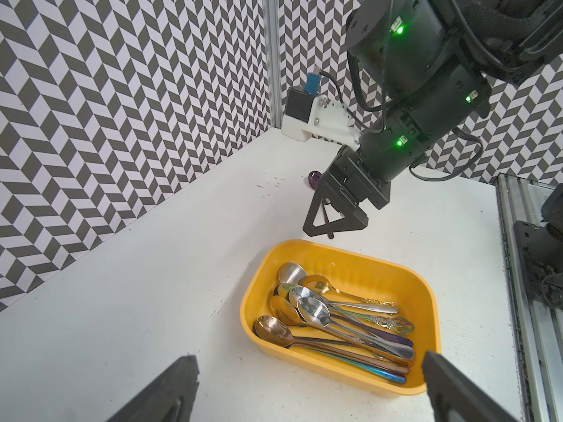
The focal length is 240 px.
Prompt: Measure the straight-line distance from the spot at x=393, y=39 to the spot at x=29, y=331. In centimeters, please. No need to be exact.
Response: 56 cm

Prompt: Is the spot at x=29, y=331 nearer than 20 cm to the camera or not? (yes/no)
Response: no

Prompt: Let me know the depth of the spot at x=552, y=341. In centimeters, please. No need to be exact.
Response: 30 cm

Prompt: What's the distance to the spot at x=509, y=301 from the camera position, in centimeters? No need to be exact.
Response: 35 cm

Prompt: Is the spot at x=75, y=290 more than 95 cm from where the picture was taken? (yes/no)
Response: no

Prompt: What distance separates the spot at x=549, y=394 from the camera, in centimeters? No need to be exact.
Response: 26 cm

